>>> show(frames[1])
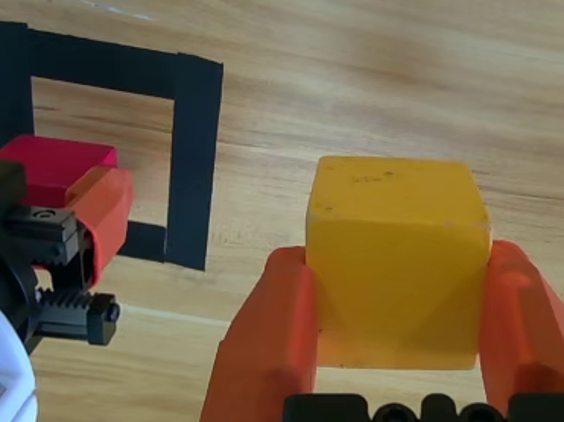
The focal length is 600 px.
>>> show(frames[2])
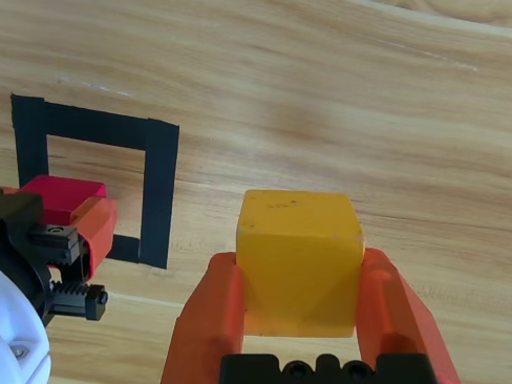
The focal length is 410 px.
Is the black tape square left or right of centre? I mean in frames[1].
Left

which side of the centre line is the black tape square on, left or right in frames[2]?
Left

